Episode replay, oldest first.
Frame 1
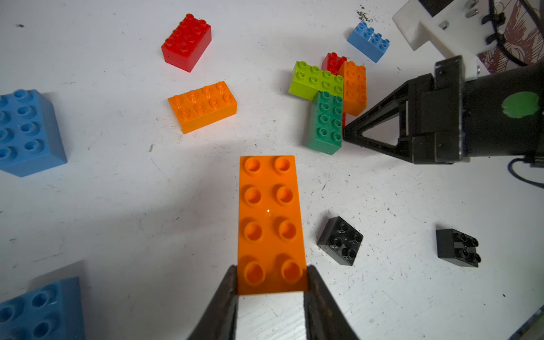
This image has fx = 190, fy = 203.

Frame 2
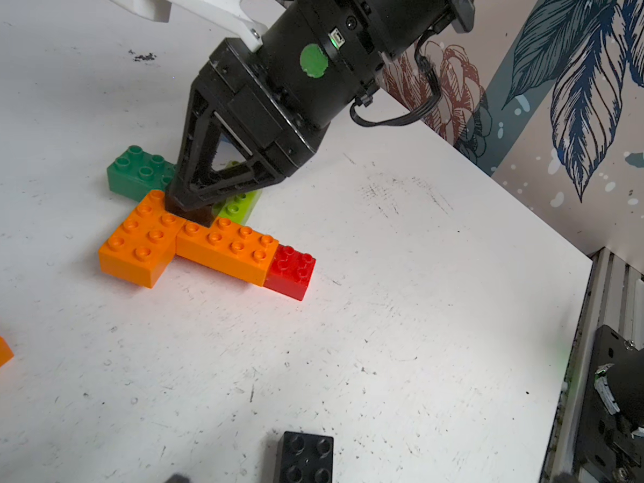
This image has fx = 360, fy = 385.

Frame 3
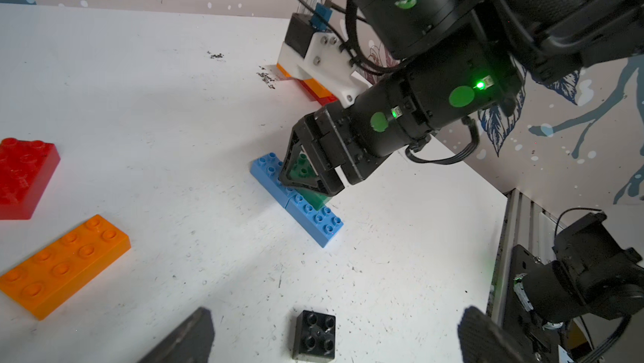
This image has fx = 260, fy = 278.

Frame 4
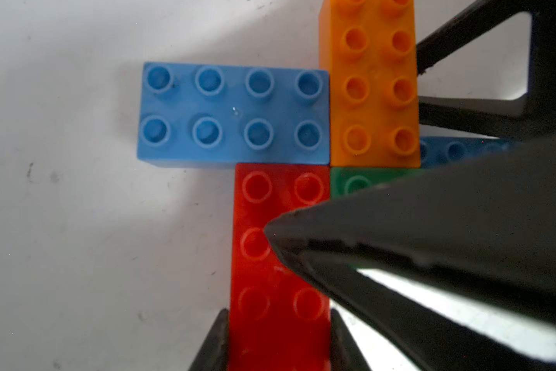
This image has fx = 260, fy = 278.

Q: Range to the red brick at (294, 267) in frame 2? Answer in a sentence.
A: From the lens, the red brick at (294, 267) in frame 2 is about 27.5 cm away.
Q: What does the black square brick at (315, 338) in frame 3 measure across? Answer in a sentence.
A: The breadth of the black square brick at (315, 338) in frame 3 is about 3.4 cm.
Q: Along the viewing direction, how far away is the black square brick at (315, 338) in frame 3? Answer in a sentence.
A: The depth of the black square brick at (315, 338) in frame 3 is 21.2 cm.
